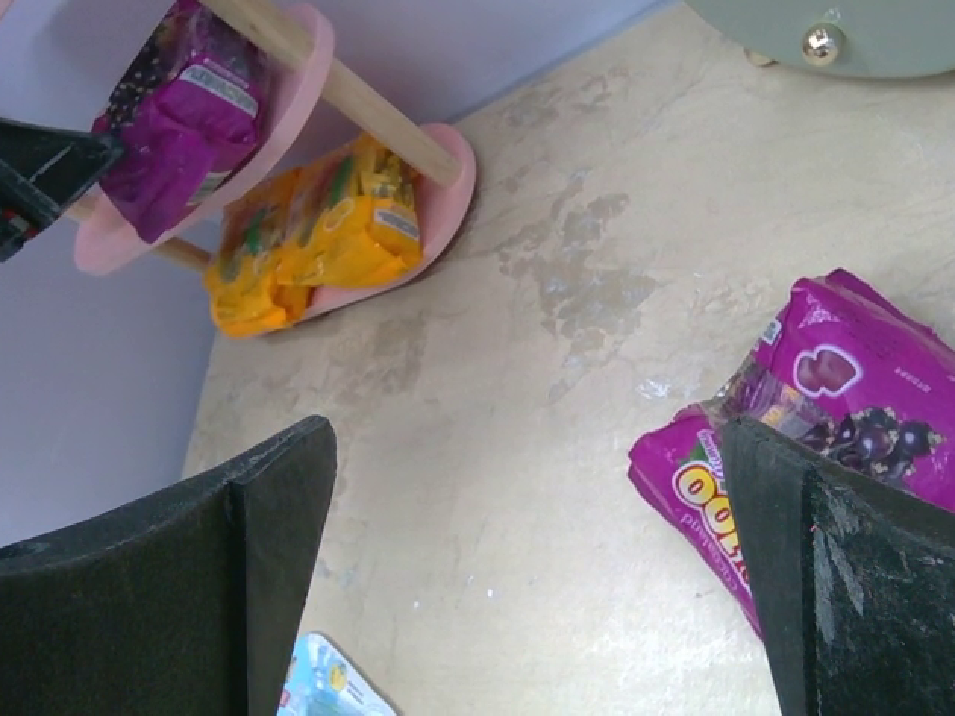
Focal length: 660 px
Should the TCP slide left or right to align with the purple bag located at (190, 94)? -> left
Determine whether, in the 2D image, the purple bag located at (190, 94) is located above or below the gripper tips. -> above
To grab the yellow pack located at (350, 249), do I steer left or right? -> left
